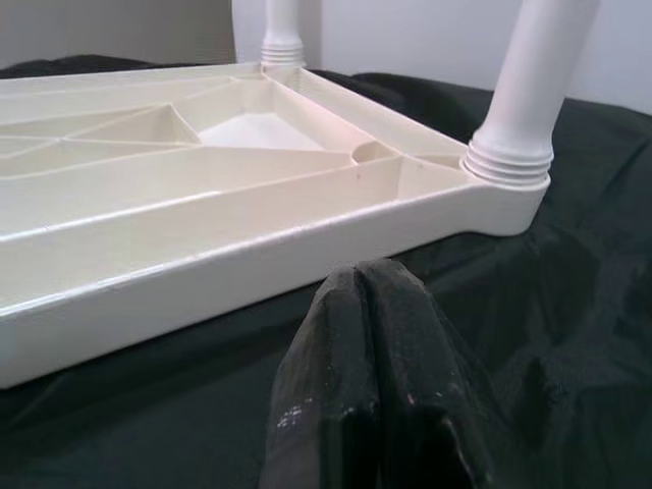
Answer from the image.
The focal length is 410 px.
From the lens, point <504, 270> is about 10 in away.
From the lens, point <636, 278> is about 10 in away.
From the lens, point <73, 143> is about 11 in away.
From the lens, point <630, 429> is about 7 in away.
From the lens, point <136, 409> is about 6 in away.
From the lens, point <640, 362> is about 8 in away.
